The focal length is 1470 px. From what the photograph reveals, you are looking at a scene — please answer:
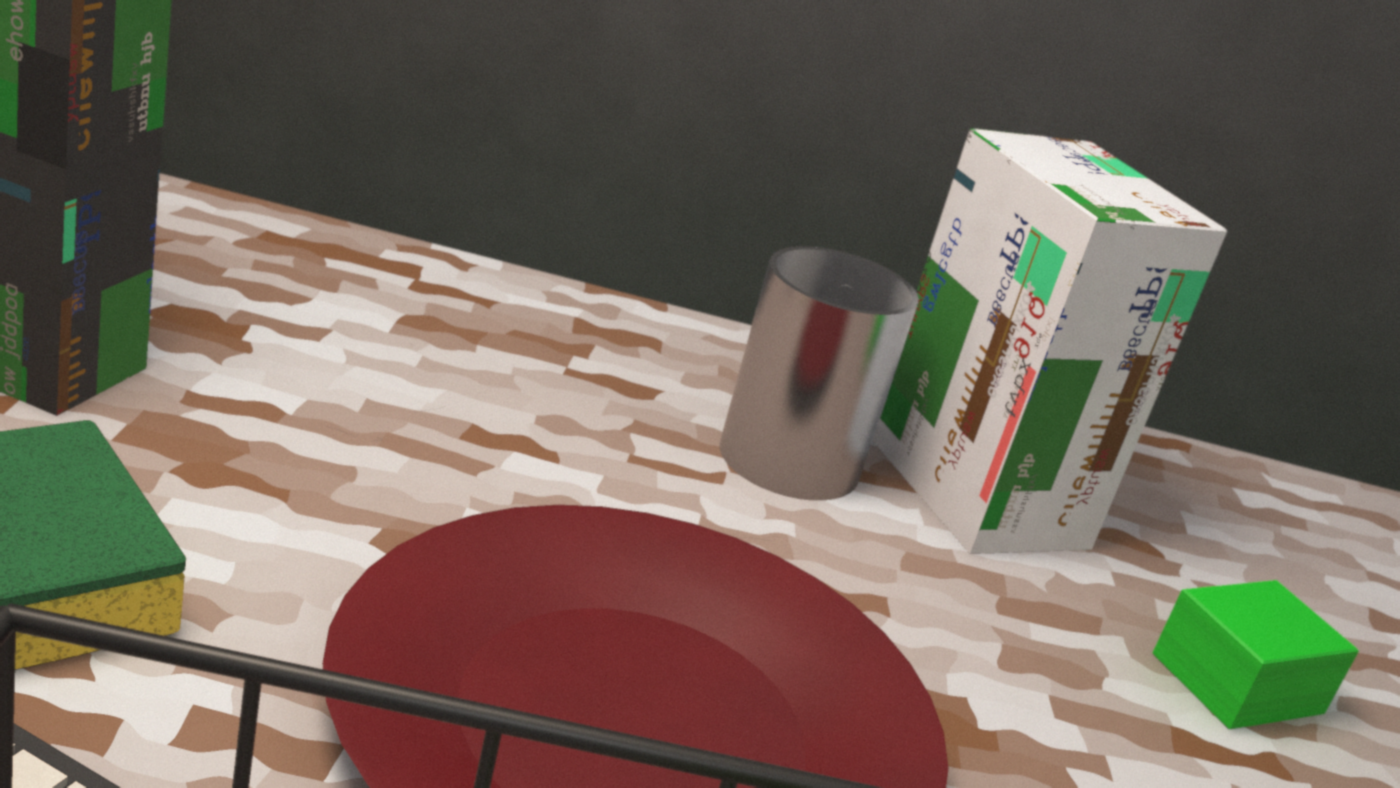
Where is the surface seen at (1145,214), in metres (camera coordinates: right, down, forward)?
(0.179, -0.072, 0.591)

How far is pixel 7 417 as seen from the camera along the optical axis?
1.857 feet

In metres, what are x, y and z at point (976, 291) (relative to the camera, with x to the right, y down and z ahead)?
(0.120, -0.045, 0.641)

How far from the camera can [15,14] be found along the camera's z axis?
0.509 metres

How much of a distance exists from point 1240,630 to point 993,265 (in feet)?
0.587

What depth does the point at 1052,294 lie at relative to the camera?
1.949ft

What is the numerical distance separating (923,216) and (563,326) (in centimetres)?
30.2

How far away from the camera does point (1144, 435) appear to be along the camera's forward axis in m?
0.797

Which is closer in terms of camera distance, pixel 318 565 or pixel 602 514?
pixel 318 565

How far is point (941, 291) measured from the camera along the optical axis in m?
0.665

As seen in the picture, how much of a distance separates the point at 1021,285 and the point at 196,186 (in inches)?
17.74

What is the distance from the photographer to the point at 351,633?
1.552ft

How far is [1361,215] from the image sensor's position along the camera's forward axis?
91.9 cm

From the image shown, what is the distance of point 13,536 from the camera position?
0.457 meters

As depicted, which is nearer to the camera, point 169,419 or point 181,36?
point 169,419

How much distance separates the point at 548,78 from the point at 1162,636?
53.0 centimetres

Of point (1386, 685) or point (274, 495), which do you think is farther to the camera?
point (1386, 685)

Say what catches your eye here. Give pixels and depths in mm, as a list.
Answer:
- mug (816,372): 623 mm
- block (1254,653): 560 mm
